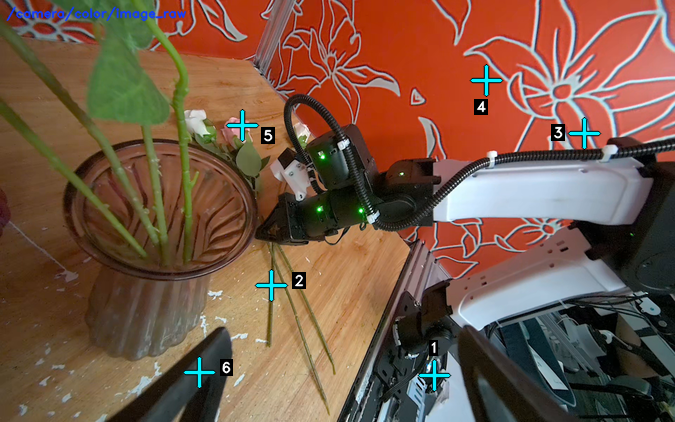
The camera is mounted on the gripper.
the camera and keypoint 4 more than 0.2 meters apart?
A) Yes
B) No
A) Yes
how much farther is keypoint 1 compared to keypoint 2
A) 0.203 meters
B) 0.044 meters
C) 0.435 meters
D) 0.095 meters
D) 0.095 meters
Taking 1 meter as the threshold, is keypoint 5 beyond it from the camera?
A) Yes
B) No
B) No
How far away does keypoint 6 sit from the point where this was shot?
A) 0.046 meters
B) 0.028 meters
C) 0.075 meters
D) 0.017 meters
C) 0.075 meters
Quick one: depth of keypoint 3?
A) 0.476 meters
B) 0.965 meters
A) 0.476 meters
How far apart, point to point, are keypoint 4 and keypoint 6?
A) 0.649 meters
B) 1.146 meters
A) 0.649 meters
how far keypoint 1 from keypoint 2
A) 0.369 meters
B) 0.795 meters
A) 0.369 meters
